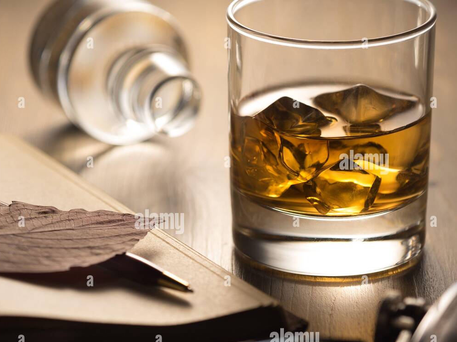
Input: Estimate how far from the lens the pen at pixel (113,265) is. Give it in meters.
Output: 0.465 meters
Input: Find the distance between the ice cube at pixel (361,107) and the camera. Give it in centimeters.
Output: 49.2 centimeters
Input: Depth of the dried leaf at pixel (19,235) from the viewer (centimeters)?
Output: 47.7 centimeters
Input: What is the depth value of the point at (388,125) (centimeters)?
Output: 48.4 centimeters
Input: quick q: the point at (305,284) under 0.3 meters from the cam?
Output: no
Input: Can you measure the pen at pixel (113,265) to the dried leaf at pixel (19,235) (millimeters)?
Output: 42 millimeters
